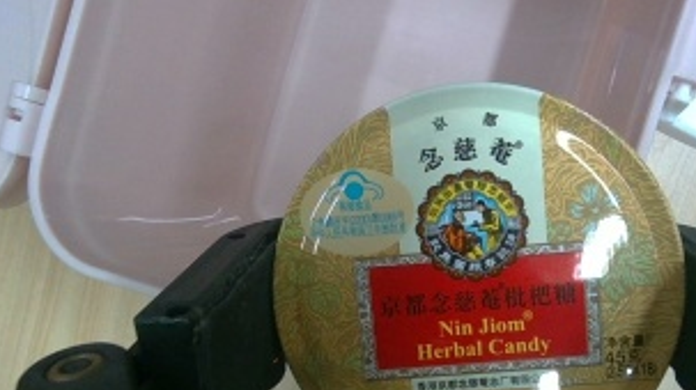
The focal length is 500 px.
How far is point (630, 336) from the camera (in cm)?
8.3
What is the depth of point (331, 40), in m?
0.25
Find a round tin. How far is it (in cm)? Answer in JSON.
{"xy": [478, 271], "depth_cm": 8.2}
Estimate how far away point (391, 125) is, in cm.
8.2
